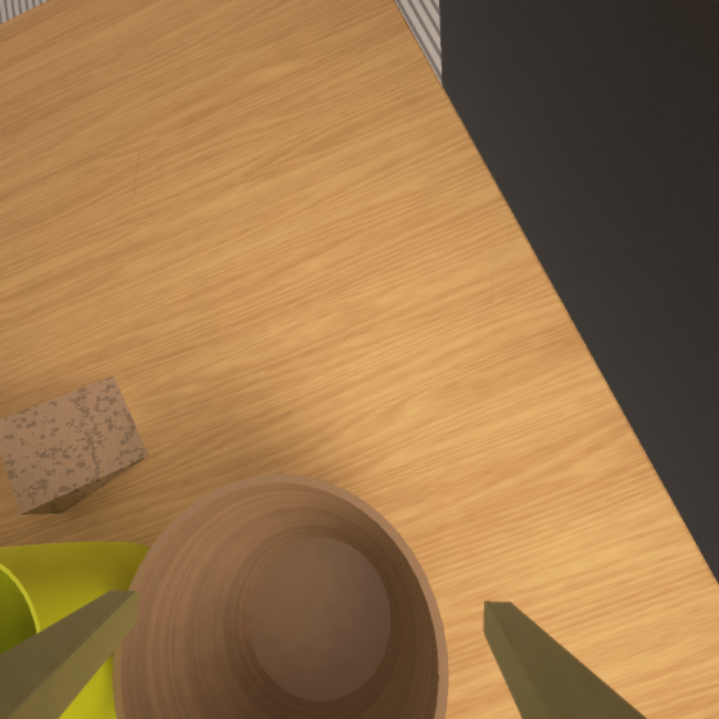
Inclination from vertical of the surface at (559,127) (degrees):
0
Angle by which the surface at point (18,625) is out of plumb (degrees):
4
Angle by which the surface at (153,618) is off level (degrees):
72
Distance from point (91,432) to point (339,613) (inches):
7.7
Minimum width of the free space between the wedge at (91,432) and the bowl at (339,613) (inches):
3.7
